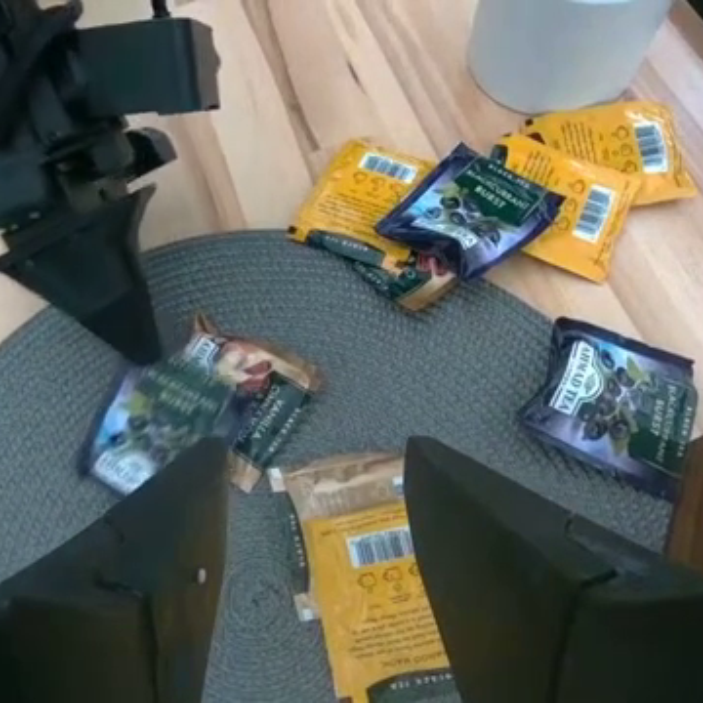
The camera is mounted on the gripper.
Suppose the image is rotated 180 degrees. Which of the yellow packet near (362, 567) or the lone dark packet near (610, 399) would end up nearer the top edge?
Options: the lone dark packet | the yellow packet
the yellow packet
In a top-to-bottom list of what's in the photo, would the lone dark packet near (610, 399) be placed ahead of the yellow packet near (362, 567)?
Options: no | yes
yes
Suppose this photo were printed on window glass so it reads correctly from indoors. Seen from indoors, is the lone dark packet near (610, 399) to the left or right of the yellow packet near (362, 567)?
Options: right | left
right
